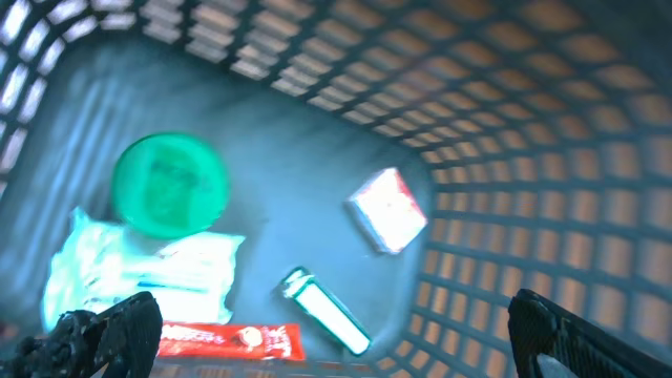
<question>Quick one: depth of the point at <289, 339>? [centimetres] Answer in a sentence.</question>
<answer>The point at <289, 339> sits 29 centimetres from the camera.</answer>
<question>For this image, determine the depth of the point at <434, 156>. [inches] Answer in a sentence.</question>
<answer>From where the picture was taken, the point at <434, 156> is about 14 inches away.</answer>
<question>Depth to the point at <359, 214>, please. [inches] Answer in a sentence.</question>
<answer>Relative to the camera, the point at <359, 214> sits at a depth of 13 inches.</answer>
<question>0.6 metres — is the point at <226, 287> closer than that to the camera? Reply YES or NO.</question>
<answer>YES</answer>
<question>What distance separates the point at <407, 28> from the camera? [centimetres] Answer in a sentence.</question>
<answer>The z-distance from the camera to the point at <407, 28> is 20 centimetres.</answer>
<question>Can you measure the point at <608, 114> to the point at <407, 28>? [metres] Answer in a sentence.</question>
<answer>The distance separating the point at <608, 114> and the point at <407, 28> is roughly 0.15 metres.</answer>
